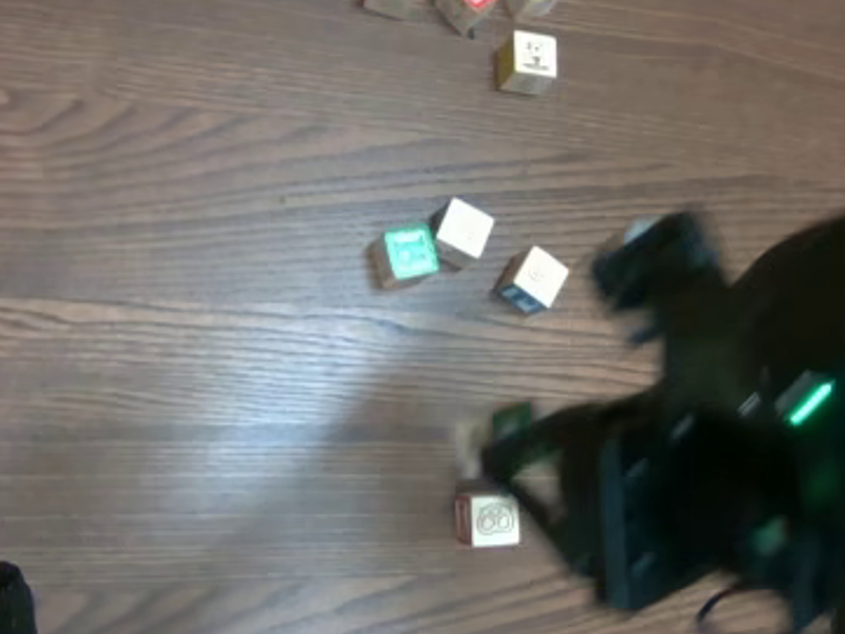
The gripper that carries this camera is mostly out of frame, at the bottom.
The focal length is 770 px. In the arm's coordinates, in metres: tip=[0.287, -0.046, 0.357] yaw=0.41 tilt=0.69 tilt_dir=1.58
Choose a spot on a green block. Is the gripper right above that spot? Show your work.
Green block: pixel (409, 240)
Going straight down, the gripper lands at: (222, 494)
Offset right in the picture ≈ 0.100 m
Offset up in the picture ≈ 0.153 m
Picture right, in the arm's axes = (cos(yaw), sin(yaw)) = (cos(0.41), sin(0.41)) = (0.917, 0.399)
Picture up, in the arm's axes = (-sin(yaw), cos(yaw)) = (-0.399, 0.917)
Move = offset right × picture right + offset up × picture up = 0.100 × (0.917, 0.399) + 0.153 × (-0.399, 0.917) = (0.031, 0.180) m
New position = tip + move = (0.287, -0.046) + (0.031, 0.180) = (0.318, 0.134) m
Distance to move = √(0.031² + 0.180²) = 0.183 m
Lined up (within 0.02 m)? 0.183 ≥ 0.02, so no
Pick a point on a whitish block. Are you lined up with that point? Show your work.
Whitish block: pixel (461, 226)
Going straight down, the gripper lands at: (222, 494)
Offset right in the picture ≈ 0.133 m
Offset up in the picture ≈ 0.165 m
Picture right, in the arm's axes = (cos(yaw), sin(yaw)) = (cos(0.41), sin(0.41)) = (0.917, 0.399)
Picture up, in the arm's axes = (-sin(yaw), cos(yaw)) = (-0.399, 0.917)
Move = offset right × picture right + offset up × picture up = 0.133 × (0.917, 0.399) + 0.165 × (-0.399, 0.917) = (0.056, 0.204) m
New position = tip + move = (0.287, -0.046) + (0.056, 0.204) = (0.343, 0.158) m
Distance to move = √(0.056² + 0.204²) = 0.212 m
Lined up (within 0.02 m)? 0.212 ≥ 0.02, so no
